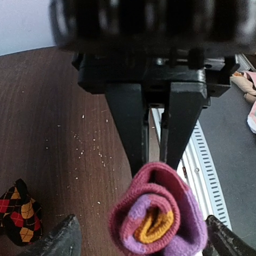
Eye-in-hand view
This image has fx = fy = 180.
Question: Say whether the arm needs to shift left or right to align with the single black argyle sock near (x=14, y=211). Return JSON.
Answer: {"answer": "left"}

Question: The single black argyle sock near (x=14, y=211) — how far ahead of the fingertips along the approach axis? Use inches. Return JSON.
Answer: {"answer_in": 5.6}

